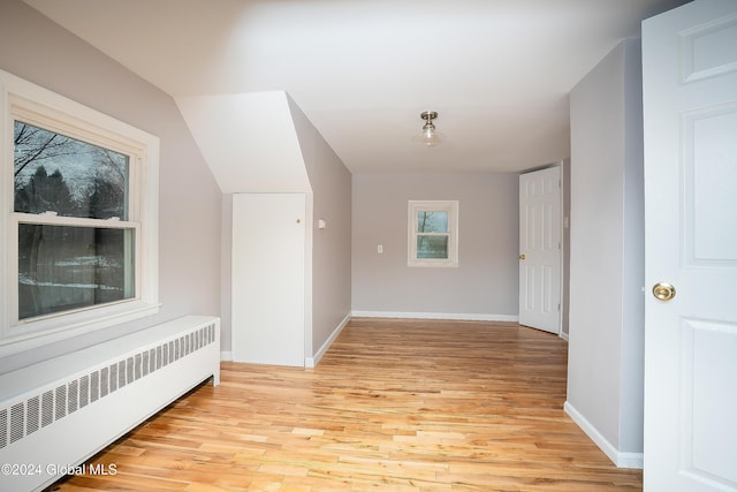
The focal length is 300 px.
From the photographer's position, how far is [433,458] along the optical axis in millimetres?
1689

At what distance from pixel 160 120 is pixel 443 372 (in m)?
3.19

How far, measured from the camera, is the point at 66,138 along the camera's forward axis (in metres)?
1.71

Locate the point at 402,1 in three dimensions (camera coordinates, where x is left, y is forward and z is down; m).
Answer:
(-0.15, 1.37, -1.11)

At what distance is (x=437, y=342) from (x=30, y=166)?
12.3 ft

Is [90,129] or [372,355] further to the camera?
[372,355]

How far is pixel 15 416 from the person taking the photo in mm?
1208

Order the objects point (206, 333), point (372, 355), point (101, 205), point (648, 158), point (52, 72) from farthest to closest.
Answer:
point (372, 355) → point (206, 333) → point (101, 205) → point (52, 72) → point (648, 158)

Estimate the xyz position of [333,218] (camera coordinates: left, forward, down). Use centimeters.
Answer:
(44, 376, -35)

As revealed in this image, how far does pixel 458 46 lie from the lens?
166 cm

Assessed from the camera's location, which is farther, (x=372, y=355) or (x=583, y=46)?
(x=372, y=355)

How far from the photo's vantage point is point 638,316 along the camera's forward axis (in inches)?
63.3

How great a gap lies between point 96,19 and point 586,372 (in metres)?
3.43

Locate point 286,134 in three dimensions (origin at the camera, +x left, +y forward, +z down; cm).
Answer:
(68, 248, -93)

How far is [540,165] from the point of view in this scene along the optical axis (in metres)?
4.25

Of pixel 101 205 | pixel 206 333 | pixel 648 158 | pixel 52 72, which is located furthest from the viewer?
pixel 206 333

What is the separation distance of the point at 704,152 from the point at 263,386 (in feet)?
9.99

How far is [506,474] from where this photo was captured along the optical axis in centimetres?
157

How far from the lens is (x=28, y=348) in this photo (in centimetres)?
148

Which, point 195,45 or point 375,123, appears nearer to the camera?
point 195,45

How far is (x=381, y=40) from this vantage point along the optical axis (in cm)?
162

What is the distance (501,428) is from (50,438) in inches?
94.6

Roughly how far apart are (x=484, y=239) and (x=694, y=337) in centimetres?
369
